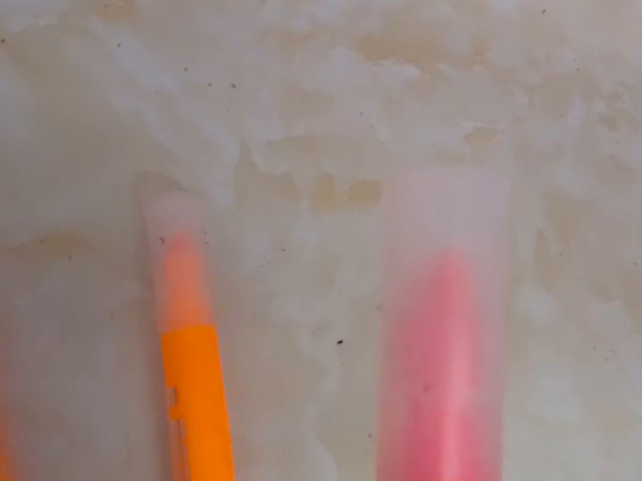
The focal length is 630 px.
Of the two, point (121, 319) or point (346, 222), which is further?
point (346, 222)

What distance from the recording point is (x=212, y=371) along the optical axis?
18.2 centimetres

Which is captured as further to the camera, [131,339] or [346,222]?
[346,222]

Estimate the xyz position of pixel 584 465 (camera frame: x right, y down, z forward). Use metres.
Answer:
(0.095, 0.076, 0.213)

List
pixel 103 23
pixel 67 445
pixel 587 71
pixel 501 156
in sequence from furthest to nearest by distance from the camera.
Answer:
1. pixel 587 71
2. pixel 501 156
3. pixel 103 23
4. pixel 67 445

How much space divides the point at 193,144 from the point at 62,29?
0.047 meters

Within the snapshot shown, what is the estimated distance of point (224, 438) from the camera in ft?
0.589

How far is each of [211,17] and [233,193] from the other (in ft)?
0.184

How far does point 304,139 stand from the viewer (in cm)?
21.6

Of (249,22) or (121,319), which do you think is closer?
(121,319)

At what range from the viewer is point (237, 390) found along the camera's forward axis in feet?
0.628

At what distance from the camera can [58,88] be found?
0.200 m

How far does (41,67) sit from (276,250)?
8.2 centimetres

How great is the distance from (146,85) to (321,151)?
0.183 ft

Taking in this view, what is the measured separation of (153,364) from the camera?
0.188m

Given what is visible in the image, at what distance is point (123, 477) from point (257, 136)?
0.102 meters

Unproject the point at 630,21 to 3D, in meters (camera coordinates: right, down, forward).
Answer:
(0.140, -0.093, 0.271)

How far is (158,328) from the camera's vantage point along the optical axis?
0.624 ft

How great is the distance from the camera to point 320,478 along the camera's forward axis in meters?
0.191

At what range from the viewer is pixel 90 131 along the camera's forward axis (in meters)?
0.199

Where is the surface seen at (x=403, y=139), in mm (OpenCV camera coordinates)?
(30, -33, 226)

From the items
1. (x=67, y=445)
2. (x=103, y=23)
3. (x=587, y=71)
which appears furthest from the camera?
(x=587, y=71)

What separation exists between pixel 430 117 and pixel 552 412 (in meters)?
0.110
